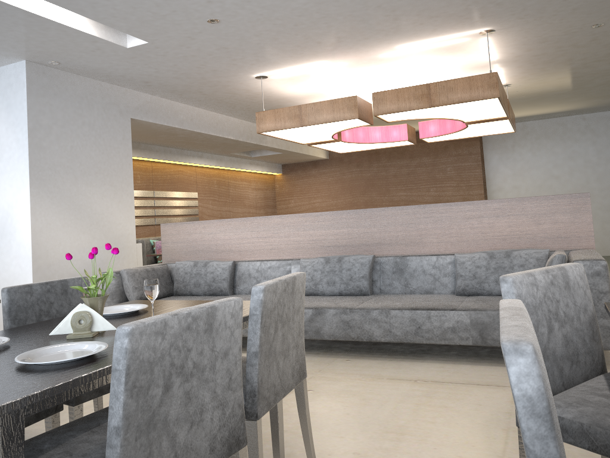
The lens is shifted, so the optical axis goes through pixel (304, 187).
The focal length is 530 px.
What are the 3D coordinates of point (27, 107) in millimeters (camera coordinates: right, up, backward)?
(-2414, 694, -4584)

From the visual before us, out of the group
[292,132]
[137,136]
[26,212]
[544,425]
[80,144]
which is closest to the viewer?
[544,425]

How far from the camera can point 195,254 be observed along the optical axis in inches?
198

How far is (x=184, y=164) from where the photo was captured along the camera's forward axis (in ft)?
27.9

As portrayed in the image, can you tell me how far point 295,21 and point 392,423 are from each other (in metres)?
2.98

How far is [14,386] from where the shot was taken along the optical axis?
110 cm

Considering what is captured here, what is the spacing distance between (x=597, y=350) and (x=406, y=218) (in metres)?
2.67

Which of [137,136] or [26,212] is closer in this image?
[26,212]

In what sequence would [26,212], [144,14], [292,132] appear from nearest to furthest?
[144,14], [26,212], [292,132]

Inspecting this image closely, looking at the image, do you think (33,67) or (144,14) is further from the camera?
(33,67)

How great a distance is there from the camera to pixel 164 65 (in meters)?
5.02

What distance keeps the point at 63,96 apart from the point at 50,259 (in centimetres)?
151

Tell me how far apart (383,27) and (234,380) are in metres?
3.67

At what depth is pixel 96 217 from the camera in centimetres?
517

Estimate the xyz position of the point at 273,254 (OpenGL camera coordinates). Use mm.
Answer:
(-278, -599, -4681)

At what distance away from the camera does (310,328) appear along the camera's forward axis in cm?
361

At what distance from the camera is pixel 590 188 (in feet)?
30.4

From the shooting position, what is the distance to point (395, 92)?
16.2 feet

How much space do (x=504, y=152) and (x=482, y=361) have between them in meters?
7.31

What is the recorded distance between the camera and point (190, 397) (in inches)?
45.9

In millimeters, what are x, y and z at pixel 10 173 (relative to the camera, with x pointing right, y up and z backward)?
(-2596, 126, -4642)

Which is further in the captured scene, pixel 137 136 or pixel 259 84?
pixel 137 136

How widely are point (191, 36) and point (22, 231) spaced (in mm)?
2219
